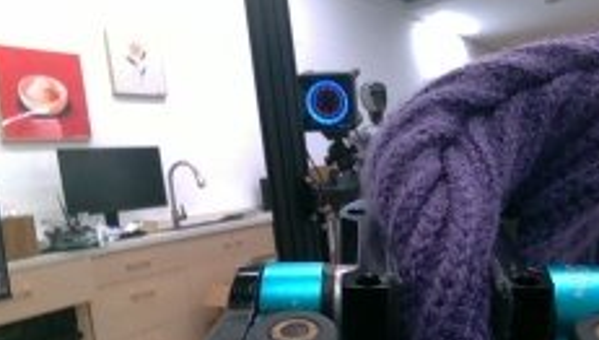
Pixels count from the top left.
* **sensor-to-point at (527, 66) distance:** 0.10 metres
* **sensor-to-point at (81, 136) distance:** 3.41 metres
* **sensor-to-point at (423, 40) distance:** 6.37 metres
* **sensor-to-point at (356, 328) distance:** 0.08 metres
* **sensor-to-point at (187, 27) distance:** 4.11 metres
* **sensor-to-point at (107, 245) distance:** 2.85 metres
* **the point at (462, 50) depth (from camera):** 6.85 metres
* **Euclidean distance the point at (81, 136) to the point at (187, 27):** 1.17 metres
